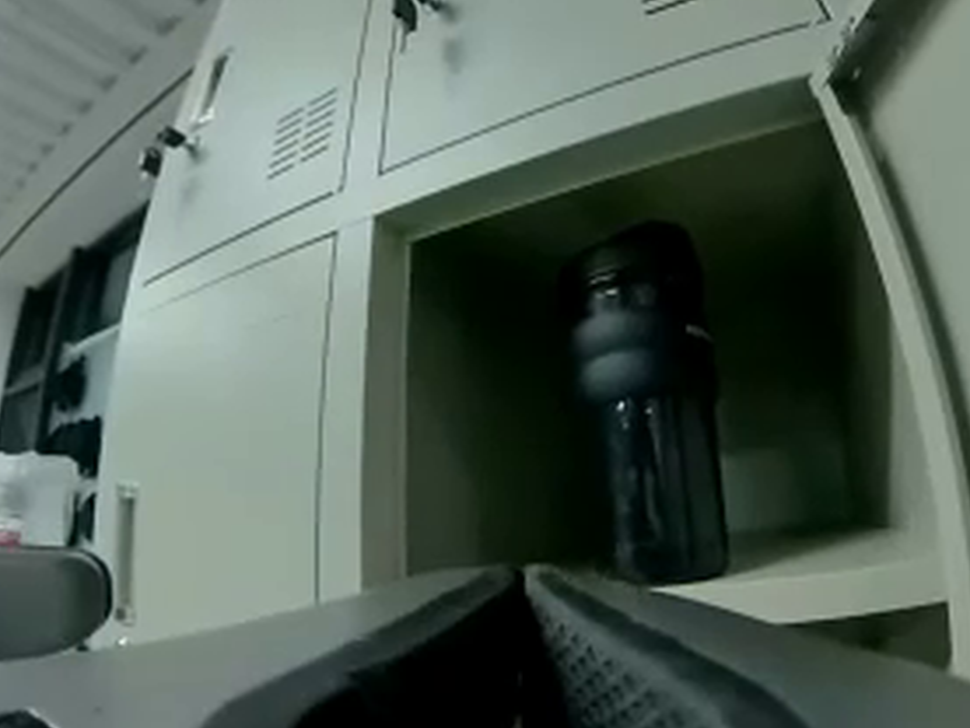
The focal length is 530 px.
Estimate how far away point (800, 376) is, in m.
0.546
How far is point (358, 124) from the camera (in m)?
0.359
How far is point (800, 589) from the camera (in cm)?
20.4
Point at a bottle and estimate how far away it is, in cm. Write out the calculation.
Position in the image: (646, 411)
Edges: (597, 414), (715, 394)
Span in the image = sqrt((715 - 597)^2 + (414 - 394)^2) = 120 px
Real span: about 6.6 cm
Depth = focal length * real span / span in the image = 530 * 6.6 / 120 = 29.1 cm
